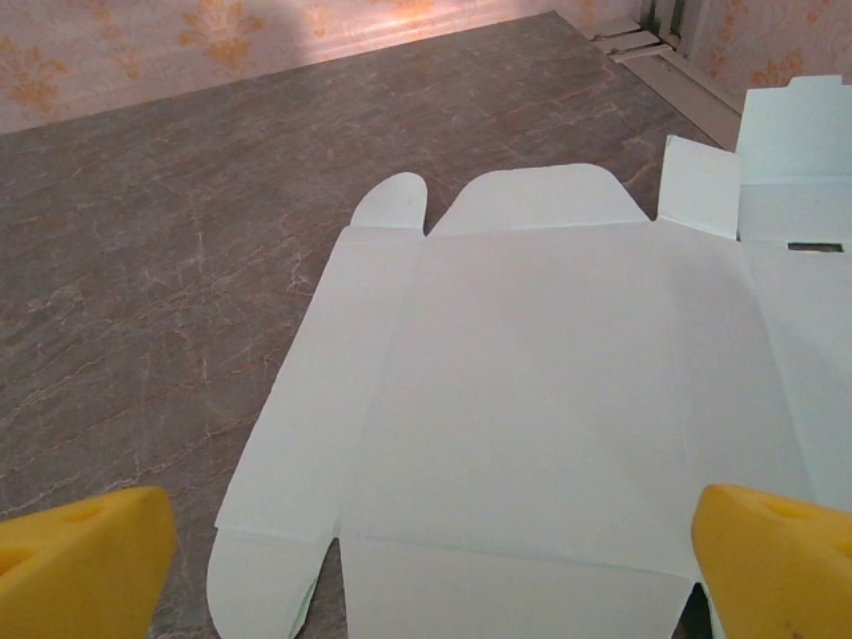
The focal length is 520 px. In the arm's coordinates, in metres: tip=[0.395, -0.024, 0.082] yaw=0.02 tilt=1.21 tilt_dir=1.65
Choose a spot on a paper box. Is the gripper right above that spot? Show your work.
Paper box: at (513, 396)
Spot straight below the gripper: (468, 609)
Gap right in the image ≈ 0.019 m
Gap up in the image ≈ 0.068 m
Image right, in the arm's axes = (cos(yaw), sin(yaw)) = (cos(0.02), sin(0.02)) = (1.000, 0.020)
Image up, in the arm's axes = (-sin(yaw), cos(yaw)) = (-0.020, 1.000)
Move = gap right × image right + gap up × image up = 0.019 × (1.000, 0.020) + 0.068 × (-0.020, 1.000) = (0.018, 0.068) m
New position = tip + move = (0.395, -0.024) + (0.018, 0.068) = (0.413, 0.044) m
Length of the move = √(0.018² + 0.068²) = 0.070 m
Lined up (within 0.02 m)? 0.070 ≥ 0.02, so no
